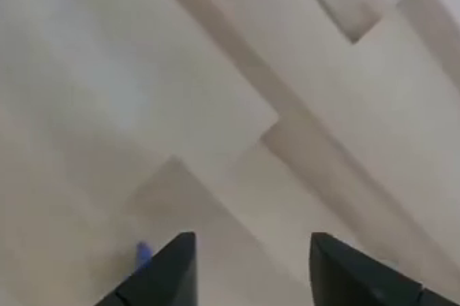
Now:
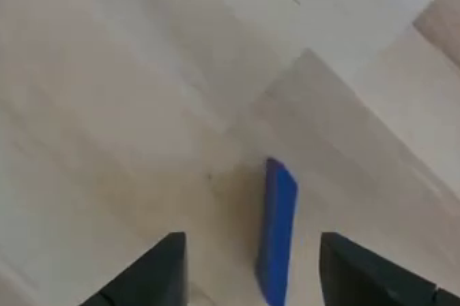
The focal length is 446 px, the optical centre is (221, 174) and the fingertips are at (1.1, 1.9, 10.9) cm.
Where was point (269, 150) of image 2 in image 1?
[141, 237]
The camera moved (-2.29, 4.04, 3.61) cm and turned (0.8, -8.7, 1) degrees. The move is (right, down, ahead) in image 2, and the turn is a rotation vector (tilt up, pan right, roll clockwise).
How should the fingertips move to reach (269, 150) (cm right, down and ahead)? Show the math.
In image 1: (141, 237)
Lens distortion: small
Without the rotation = (141, 237) rotated by (-0.8, 8.7, -1) degrees = (211, 243)
Disparity in y = 243 - 150 = 93 px
Pixels from centre = 243 - 174 = 69 px
Depth = (focal length * move down - pixels from centre * move ahead) / disparity = (446 * 4.04 - 69 * 3.61) / 93 = (1801.84 - 249.09) / 93 = 1552.75 / 93 = 16.7 cm
Right of the camera = (x - centre x) * depth / focal length = (269 - 221) * 16.7 / 446 = 1.8 cm
Down from the camera = (y - centre y) * depth / focal length = (150 - 174) * 16.7 / 446 = -0.9 cm
Offset = (right, down, depth) - fingertips = (1.8, -0.9, 16.7) - (1.1, 1.9, 10.9) = (0.7, -2.8, 5.8) cm
Between the fingers? no
